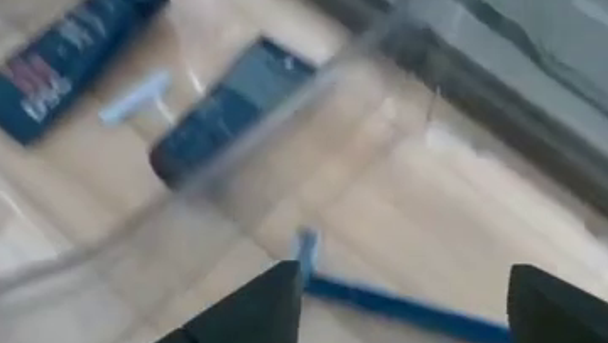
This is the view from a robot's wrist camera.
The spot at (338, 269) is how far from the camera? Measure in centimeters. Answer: Around 24.4 centimeters.
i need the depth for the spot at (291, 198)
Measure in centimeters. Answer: Around 26.3 centimeters.
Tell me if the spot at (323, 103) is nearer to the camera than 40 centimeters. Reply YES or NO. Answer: YES
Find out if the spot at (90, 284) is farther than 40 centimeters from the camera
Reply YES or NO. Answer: NO
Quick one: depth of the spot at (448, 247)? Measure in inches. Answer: 9.9 inches from the camera.
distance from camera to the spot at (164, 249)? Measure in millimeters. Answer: Depth: 248 millimeters.
